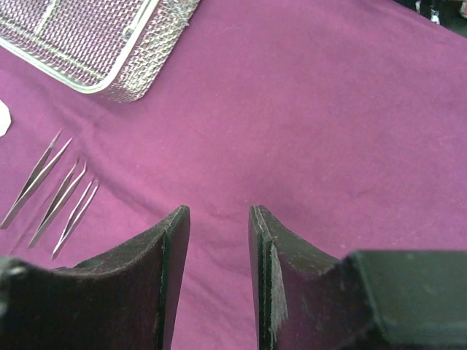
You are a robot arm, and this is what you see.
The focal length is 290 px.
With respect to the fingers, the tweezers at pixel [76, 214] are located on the left.
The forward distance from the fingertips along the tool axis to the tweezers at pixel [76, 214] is 3 inches.
